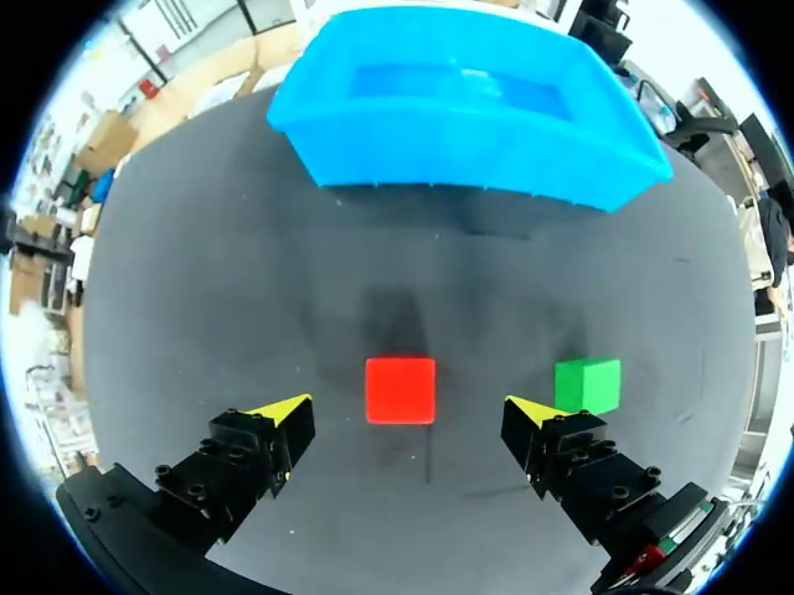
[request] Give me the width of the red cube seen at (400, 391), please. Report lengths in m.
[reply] 0.030 m
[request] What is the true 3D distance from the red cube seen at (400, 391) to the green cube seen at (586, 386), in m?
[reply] 0.096 m
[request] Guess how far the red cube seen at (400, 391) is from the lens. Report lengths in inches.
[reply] 4.2 in
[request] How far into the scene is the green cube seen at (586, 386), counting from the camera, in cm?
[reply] 10.8 cm
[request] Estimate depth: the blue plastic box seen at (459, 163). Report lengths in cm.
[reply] 12.7 cm
